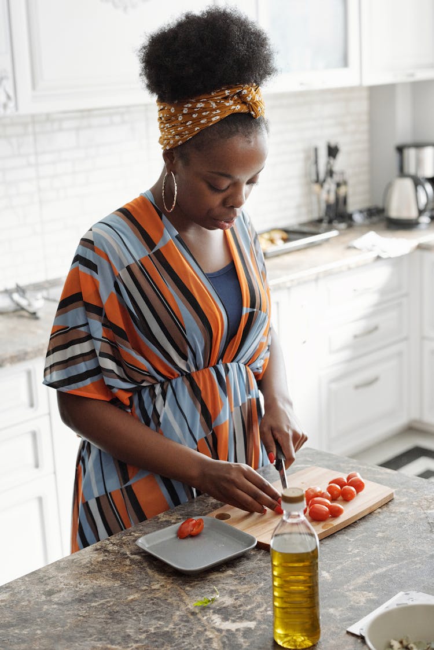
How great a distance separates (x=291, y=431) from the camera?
1663 millimetres

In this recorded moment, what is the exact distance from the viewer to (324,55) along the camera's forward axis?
12.0ft

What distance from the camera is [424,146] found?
14.2 feet

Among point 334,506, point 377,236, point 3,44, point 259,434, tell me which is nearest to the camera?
point 334,506

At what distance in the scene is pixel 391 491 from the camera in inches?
58.3

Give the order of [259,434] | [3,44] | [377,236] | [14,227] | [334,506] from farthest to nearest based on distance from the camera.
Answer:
[377,236] → [14,227] → [3,44] → [259,434] → [334,506]

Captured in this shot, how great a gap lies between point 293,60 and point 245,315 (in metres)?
2.18

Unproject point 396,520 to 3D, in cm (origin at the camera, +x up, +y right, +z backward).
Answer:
(-33, 31, -141)

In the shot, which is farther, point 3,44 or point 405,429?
point 405,429

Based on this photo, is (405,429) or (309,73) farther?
(405,429)

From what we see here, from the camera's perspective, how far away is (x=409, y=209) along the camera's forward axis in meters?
4.11

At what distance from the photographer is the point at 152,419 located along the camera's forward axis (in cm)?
157

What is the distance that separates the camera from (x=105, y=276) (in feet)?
5.00

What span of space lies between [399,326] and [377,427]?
499 millimetres

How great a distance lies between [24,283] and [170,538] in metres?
1.95

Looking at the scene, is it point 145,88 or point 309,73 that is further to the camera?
point 309,73

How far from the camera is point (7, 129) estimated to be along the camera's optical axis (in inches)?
117

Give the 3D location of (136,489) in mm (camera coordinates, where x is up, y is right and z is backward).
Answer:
(-313, -152, -1568)

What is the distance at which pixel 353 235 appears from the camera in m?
4.09

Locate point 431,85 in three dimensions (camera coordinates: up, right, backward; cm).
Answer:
(129, 116, -444)

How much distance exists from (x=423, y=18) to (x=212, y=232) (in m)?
2.95

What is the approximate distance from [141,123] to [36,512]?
5.48ft

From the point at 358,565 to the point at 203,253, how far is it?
69cm
